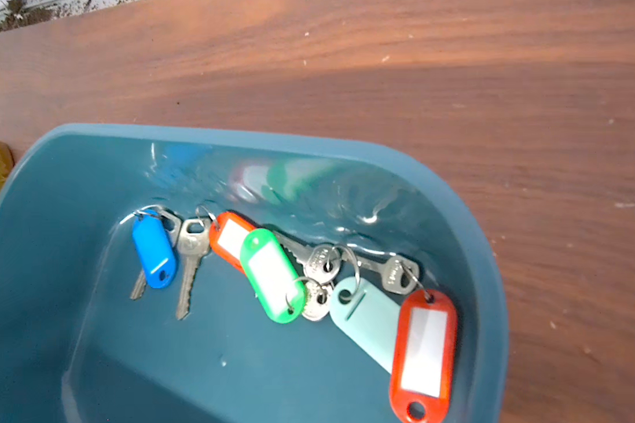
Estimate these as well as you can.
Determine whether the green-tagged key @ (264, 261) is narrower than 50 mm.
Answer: yep
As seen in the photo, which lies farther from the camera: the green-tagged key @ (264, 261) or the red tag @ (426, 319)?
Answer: the green-tagged key
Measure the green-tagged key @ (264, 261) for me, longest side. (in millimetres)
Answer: about 45 mm
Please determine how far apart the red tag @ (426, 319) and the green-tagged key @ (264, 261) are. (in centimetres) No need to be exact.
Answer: about 8 cm
